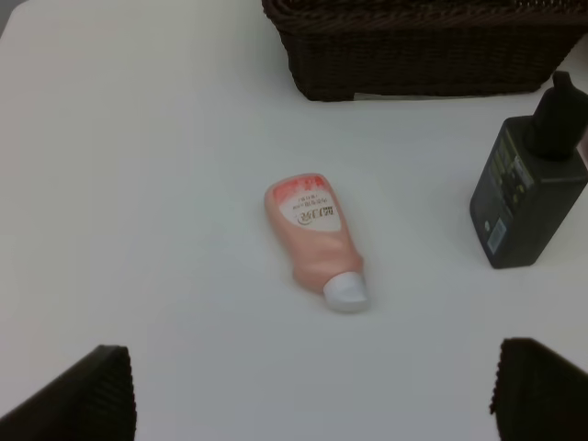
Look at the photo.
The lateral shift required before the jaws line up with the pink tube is 1.0 centimetres right.
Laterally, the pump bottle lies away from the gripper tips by 14.3 centimetres right.
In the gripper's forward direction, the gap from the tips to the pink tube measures 26.2 centimetres.
